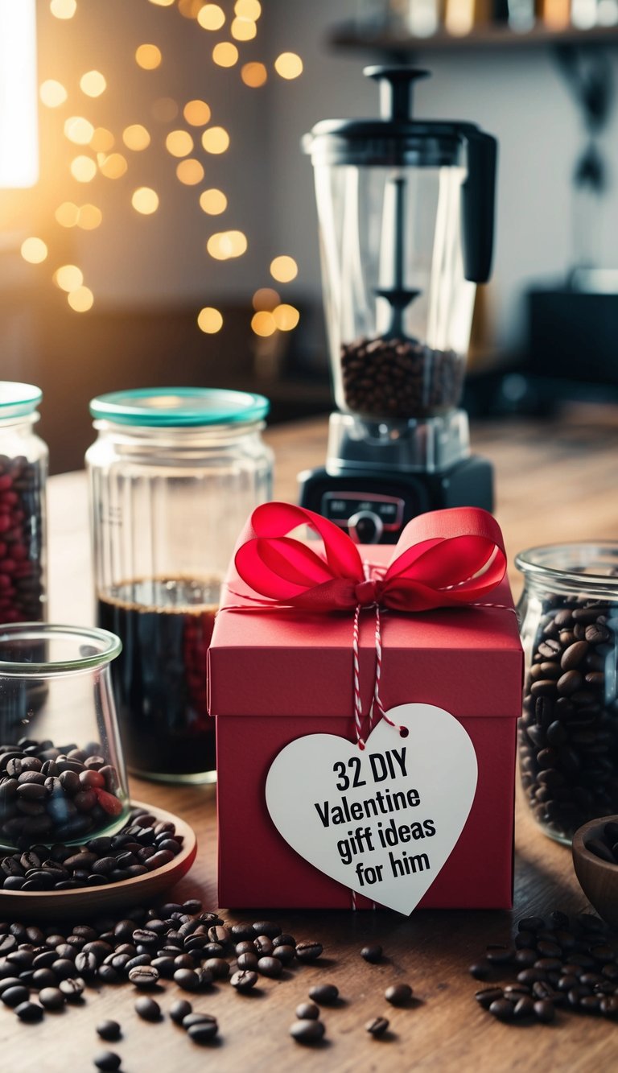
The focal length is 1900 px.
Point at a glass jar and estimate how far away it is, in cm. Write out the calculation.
Location: (170, 555)
Edges: (157, 777), (179, 387)
Size in the image = sqrt((179 - 157)^2 + (777 - 387)^2) = 391 px
True size ≈ 20.8 cm
Depth = focal length * true size / size in the image = 1900 * 20.8 / 391 = 101.1 cm
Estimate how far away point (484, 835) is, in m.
0.853
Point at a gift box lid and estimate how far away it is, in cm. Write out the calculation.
Location: (324, 657)
Edges: (208, 657), (521, 657)
Size in the image = 521 - 208 = 313 px
True size ≈ 13.8 cm
Depth = focal length * true size / size in the image = 1900 * 13.8 / 313 = 83.8 cm
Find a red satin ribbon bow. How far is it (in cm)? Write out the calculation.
Location: (340, 579)
Edges: (235, 561), (505, 561)
Size in the image = 505 - 235 = 270 px
True size ≈ 12.6 cm
Depth = focal length * true size / size in the image = 1900 * 12.6 / 270 = 88.7 cm
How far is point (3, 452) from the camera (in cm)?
101.0
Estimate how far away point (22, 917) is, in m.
0.832
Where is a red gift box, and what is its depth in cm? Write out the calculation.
Location: (318, 699)
Edges: (218, 750), (521, 708)
Size in the image = sqrt((521 - 218)^2 + (750 - 708)^2) = 306 px
True size ≈ 13.6 cm
Depth = focal length * true size / size in the image = 1900 * 13.6 / 306 = 84.4 cm
